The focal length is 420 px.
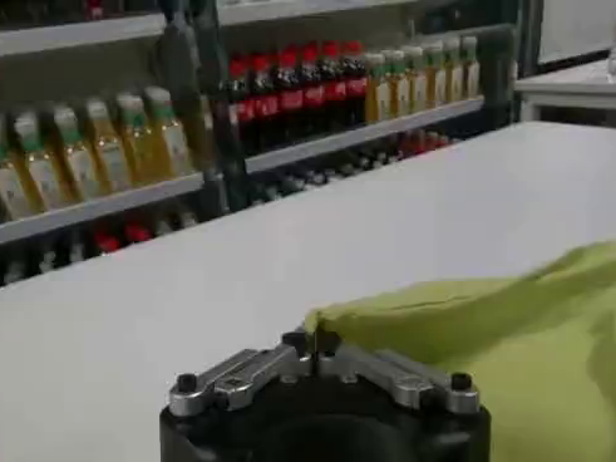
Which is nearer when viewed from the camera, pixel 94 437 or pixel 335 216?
pixel 94 437

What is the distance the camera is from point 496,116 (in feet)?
4.687

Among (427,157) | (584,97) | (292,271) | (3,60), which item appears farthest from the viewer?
(584,97)

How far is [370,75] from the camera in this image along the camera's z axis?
1.216 meters

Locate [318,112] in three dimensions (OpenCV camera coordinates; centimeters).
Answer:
(2.6, -33.0, 116.2)

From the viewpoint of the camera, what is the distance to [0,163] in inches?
32.56

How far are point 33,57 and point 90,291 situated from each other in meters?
0.941

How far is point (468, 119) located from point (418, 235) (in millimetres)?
1221

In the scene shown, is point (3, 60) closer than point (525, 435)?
No

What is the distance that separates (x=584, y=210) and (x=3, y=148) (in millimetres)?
1015

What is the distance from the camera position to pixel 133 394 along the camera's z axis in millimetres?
278

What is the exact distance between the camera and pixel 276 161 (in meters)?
1.095

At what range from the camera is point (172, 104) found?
3.295ft

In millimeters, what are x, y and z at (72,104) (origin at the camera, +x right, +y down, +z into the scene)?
(-577, -308, 979)

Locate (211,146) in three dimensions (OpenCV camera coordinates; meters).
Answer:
(-0.222, -0.193, 0.937)

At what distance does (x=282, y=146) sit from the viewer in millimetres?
1110

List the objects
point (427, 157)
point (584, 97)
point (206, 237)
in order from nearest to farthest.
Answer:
1. point (206, 237)
2. point (427, 157)
3. point (584, 97)

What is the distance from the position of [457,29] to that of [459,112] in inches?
13.10

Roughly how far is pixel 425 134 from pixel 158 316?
1.308 meters

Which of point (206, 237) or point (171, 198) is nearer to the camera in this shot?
point (206, 237)

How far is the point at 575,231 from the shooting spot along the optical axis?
42.3 cm

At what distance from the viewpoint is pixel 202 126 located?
92.7 cm

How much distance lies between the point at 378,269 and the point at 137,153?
0.761 m
